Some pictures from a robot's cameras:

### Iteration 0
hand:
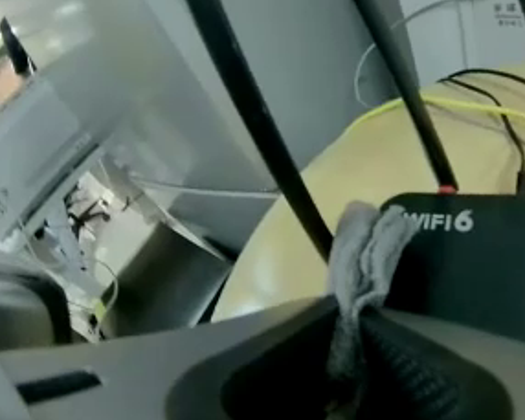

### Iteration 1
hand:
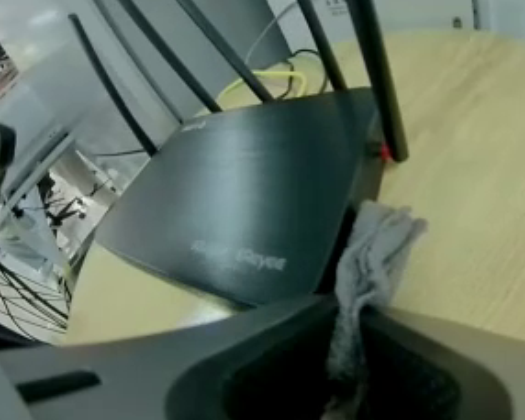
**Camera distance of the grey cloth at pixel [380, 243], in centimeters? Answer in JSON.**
{"answer_cm": 11.3}

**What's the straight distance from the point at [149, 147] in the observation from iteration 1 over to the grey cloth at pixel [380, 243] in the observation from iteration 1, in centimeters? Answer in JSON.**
{"answer_cm": 30.1}

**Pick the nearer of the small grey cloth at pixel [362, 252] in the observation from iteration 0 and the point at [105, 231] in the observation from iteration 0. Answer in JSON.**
{"answer": "small grey cloth at pixel [362, 252] in the observation from iteration 0"}

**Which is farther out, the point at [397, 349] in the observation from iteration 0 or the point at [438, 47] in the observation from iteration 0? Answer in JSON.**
{"answer": "point at [438, 47] in the observation from iteration 0"}

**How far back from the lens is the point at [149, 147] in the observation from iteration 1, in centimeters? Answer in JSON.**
{"answer_cm": 33.3}

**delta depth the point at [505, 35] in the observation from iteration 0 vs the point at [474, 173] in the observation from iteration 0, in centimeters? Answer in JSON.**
{"answer_cm": 4.8}

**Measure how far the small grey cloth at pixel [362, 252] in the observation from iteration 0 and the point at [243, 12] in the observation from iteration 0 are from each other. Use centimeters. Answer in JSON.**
{"answer_cm": 30.7}

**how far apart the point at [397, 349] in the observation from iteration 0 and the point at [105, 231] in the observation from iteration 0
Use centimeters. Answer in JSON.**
{"answer_cm": 305.9}

